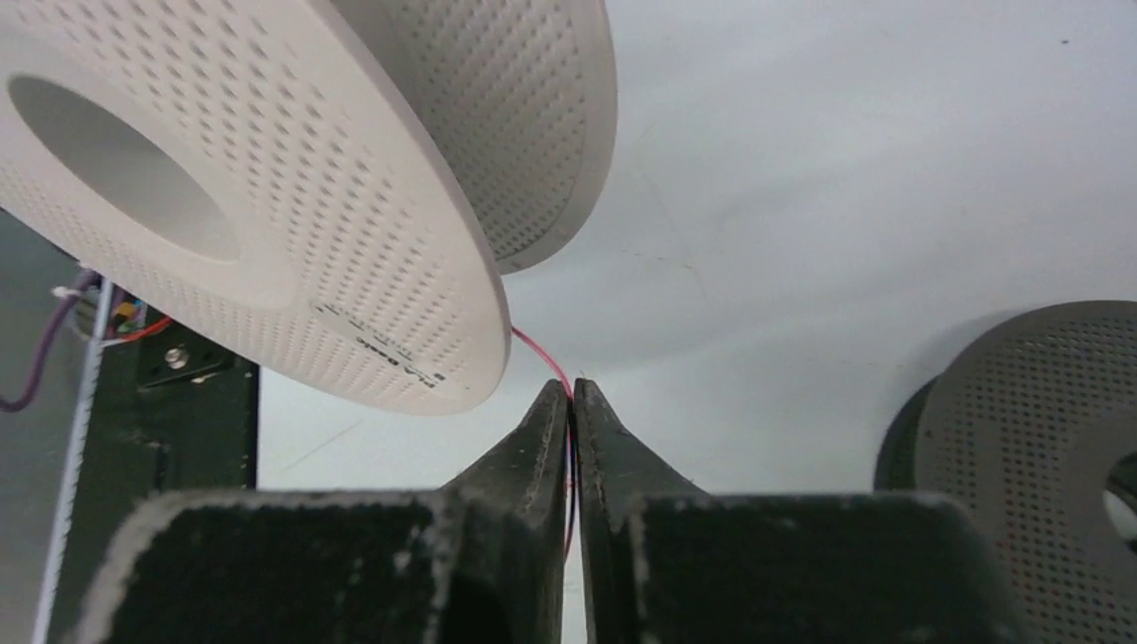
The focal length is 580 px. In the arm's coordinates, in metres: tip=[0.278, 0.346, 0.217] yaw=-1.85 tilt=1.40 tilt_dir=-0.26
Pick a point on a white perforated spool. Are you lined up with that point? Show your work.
White perforated spool: at (266, 207)
Where the gripper would land if it went straight down: (618, 528)
Offset right in the picture ≈ -0.055 m
Offset up in the picture ≈ 0.020 m
Picture right, in the arm's axes = (cos(yaw), sin(yaw)) = (cos(-1.85), sin(-1.85)) = (-0.276, -0.961)
Picture up, in the arm's axes = (-sin(yaw), cos(yaw)) = (0.961, -0.276)
Move = offset right × picture right + offset up × picture up = -0.055 × (-0.276, -0.961) + 0.020 × (0.961, -0.276) = (0.034, 0.047) m
New position = tip + move = (0.278, 0.346) + (0.034, 0.047) = (0.312, 0.393) m
Distance to move = √(0.034² + 0.047²) = 0.058 m
Lined up (within 0.02 m)? 0.058 ≥ 0.02, so no
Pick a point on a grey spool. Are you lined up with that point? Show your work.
Grey spool: at (1029, 419)
Where the gripper would land if it went straight down: (618, 528)
Offset right in the picture ≈ 0.189 m
Offset up in the picture ≈ 0.029 m
Picture right, in the arm's axes = (cos(yaw), sin(yaw)) = (cos(-1.85), sin(-1.85)) = (-0.276, -0.961)
Picture up, in the arm's axes = (-sin(yaw), cos(yaw)) = (0.961, -0.276)
Move = offset right × picture right + offset up × picture up = 0.189 × (-0.276, -0.961) + 0.029 × (0.961, -0.276) = (-0.024, -0.190) m
New position = tip + move = (0.278, 0.346) + (-0.024, -0.190) = (0.254, 0.156) m
Distance to move = √((-0.024)² + (-0.190)²) = 0.192 m
Lined up (within 0.02 m)? 0.192 ≥ 0.02, so no
